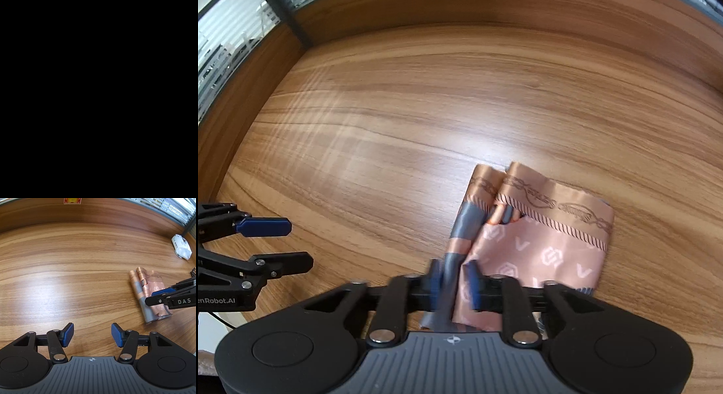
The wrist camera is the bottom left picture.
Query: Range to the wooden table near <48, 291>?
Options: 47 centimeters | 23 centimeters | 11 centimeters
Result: 23 centimeters
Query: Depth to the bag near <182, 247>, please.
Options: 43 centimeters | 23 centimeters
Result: 43 centimeters
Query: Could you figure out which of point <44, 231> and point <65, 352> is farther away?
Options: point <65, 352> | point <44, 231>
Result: point <44, 231>
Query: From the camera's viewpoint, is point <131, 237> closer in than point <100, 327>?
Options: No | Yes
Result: No
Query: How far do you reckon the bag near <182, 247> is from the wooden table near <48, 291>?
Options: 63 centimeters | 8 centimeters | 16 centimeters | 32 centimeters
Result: 63 centimeters
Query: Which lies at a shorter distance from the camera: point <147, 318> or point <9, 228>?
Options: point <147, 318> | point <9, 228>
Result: point <147, 318>
